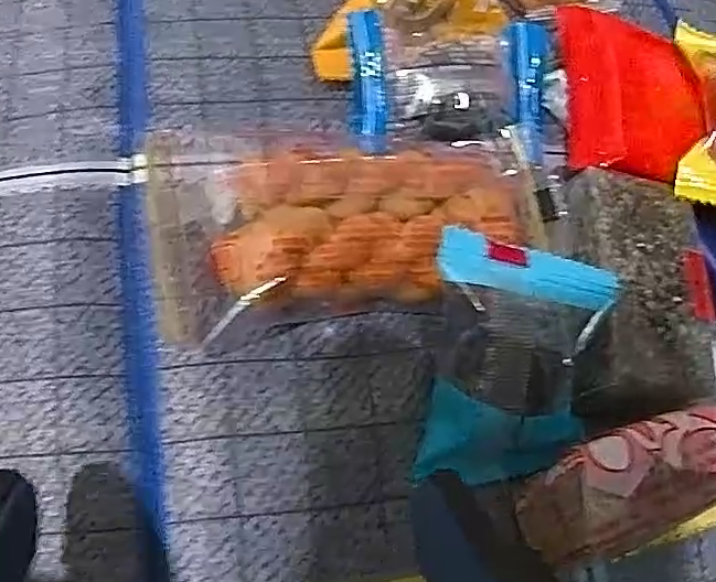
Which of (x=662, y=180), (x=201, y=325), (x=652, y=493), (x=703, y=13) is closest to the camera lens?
(x=652, y=493)

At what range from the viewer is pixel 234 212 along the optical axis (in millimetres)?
147

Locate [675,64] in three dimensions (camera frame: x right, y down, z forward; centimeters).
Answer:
(10.1, -6.9, 18.6)

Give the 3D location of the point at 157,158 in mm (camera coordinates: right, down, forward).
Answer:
(-51, -34, 166)

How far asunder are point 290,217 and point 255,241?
1.0cm

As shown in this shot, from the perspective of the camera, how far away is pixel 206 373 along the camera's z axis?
14.7 cm

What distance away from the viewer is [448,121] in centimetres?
17.5

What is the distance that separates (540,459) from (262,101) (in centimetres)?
11.8

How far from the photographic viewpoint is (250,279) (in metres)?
0.14

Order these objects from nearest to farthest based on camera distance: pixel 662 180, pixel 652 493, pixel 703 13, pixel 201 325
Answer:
pixel 652 493, pixel 201 325, pixel 662 180, pixel 703 13

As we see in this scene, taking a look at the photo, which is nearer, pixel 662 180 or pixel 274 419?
pixel 274 419

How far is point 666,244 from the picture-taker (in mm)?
160

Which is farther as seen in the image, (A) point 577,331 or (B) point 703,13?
(B) point 703,13

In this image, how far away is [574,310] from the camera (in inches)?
5.63

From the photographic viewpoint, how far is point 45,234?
15.1 cm

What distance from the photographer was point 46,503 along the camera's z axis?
0.13 m

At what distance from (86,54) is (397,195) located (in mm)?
100

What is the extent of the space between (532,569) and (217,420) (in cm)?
7.8

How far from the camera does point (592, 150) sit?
171 mm

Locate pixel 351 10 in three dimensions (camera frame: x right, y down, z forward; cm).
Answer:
(0.0, -8.0, 18.4)

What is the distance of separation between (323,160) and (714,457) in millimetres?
111

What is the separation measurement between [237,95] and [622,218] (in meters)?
0.11
